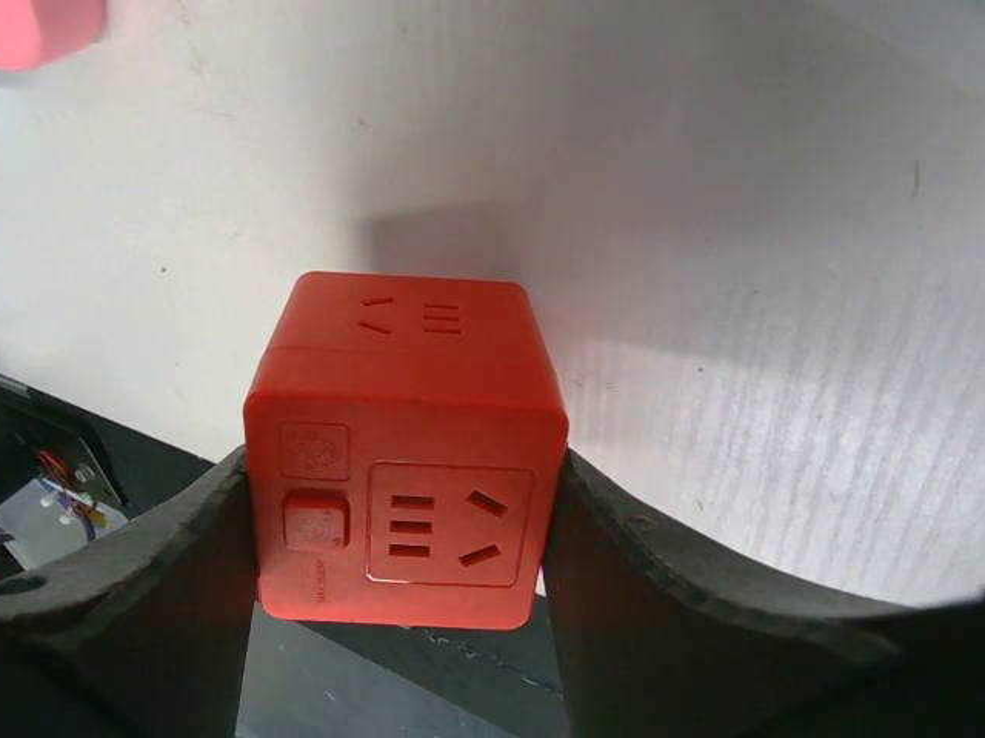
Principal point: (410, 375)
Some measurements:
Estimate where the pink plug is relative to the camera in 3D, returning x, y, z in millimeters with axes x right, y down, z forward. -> -102, -87, 171
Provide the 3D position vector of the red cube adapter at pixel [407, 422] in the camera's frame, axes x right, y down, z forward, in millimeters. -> 0, 9, 113
